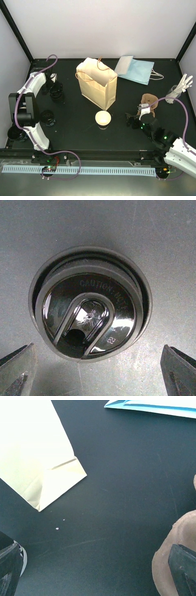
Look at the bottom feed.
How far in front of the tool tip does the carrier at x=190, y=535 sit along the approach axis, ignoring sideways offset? It's 0.071 meters.
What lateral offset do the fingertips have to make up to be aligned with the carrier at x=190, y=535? 0.107 meters right, more or less.
